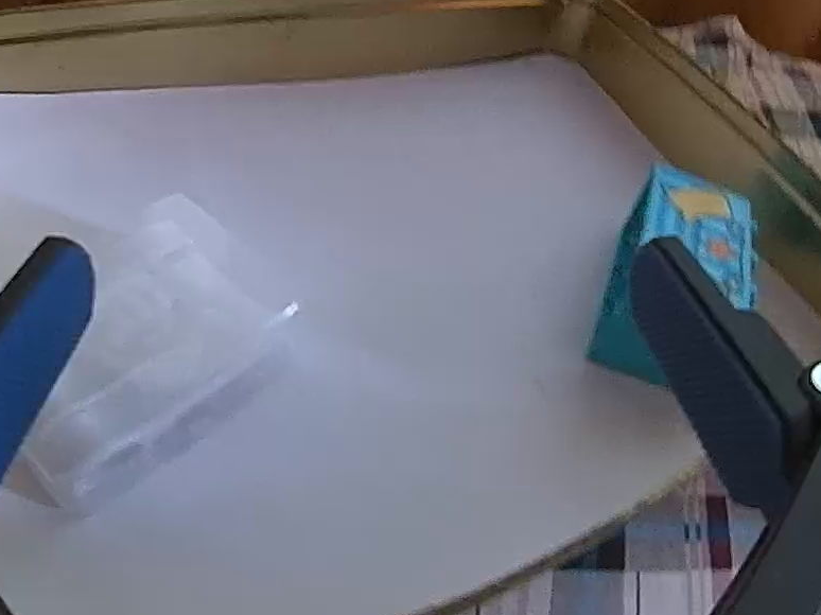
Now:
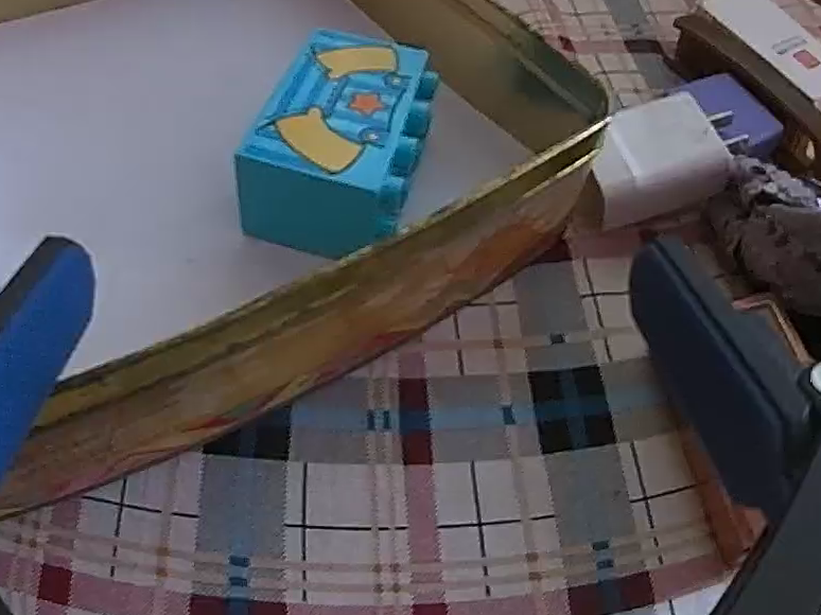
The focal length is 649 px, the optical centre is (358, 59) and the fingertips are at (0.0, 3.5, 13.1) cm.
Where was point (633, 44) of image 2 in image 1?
out of view
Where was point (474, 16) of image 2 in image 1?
[772, 167]
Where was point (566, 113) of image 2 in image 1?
out of view
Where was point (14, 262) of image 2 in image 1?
[354, 373]
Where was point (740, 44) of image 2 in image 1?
out of view
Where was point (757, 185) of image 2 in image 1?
out of view
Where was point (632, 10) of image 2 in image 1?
out of view
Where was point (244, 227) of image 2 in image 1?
[589, 354]
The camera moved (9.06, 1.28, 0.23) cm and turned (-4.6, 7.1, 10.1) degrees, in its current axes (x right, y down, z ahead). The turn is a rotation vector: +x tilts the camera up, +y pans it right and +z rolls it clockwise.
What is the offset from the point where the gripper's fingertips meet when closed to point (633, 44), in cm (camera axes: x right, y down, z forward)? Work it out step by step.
Same point in image 1: out of view, so can't triangulate
Depth by eye ~ 27.9 cm
Right of the camera ~ 12.6 cm
Down from the camera ~ -0.7 cm
From the fingertips = (right, down, depth) - fingertips = (12.6, -0.7, 27.9) - (0.0, 3.5, 13.1) = (12.6, -4.2, 14.8) cm
Would the fingertips close on that exact spot? no
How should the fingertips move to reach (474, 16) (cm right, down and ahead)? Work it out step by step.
Same point in image 1: (772, 167)
Lens distortion: too large to triangulate
Depth by eye ~ 21.5 cm
Right of the camera = (x - centre x) * depth / focal length = (474 - 358) * 21.5 / 649 = 3.8 cm
Down from the camera = (y - centre y) * depth / focal length = (16 - 59) * 21.5 / 649 = -1.4 cm
From the fingertips = (right, down, depth) - fingertips = (3.8, -1.4, 21.5) - (0.0, 3.5, 13.1) = (3.8, -4.9, 8.4) cm
Would the fingertips close on that exact spot? no
